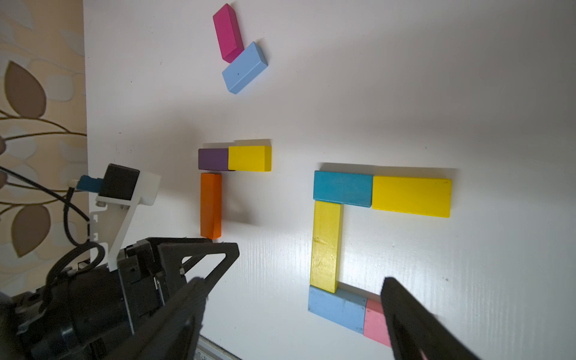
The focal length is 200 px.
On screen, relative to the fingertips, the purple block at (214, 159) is higher.
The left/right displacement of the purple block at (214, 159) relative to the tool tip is 4.3 in left.
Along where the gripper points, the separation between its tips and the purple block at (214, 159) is 7.9 in.
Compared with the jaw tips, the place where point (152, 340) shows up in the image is lower.
